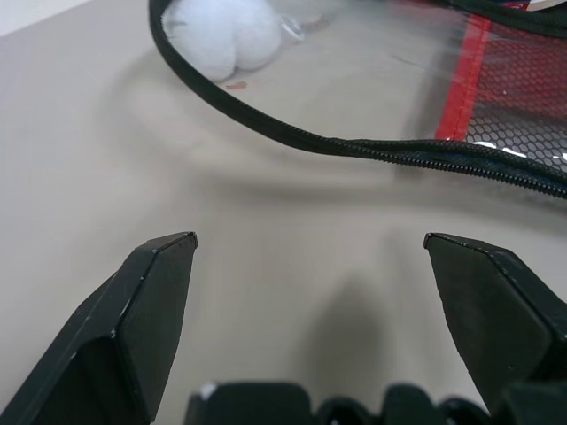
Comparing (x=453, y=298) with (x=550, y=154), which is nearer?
(x=453, y=298)

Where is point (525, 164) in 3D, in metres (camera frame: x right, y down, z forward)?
(0.090, -0.019, 0.128)

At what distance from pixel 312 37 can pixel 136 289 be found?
0.745ft

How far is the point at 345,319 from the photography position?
11.5 cm

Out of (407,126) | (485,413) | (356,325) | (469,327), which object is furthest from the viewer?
(407,126)

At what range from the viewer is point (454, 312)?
8.8cm

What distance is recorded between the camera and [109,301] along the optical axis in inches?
2.50

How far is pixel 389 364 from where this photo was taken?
10.4 centimetres

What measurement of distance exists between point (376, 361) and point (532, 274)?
0.174 feet

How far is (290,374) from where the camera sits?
0.106 meters

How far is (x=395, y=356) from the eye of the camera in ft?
0.344

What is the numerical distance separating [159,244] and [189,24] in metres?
0.145

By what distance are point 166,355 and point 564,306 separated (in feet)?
0.259

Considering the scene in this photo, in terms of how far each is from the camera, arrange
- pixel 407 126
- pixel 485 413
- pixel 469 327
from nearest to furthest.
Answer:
pixel 485 413 → pixel 469 327 → pixel 407 126

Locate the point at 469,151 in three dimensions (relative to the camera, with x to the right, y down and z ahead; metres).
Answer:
(0.070, -0.024, 0.130)

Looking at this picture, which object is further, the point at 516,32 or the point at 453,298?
the point at 516,32

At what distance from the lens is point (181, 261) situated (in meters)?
0.090

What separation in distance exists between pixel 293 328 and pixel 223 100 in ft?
0.305

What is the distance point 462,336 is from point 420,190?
0.077 metres

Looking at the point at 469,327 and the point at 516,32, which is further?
the point at 516,32

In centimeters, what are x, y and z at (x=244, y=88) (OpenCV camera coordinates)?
(-2.3, -7.6, 20.9)

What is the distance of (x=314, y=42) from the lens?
23.6 centimetres

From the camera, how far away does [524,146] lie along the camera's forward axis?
146mm
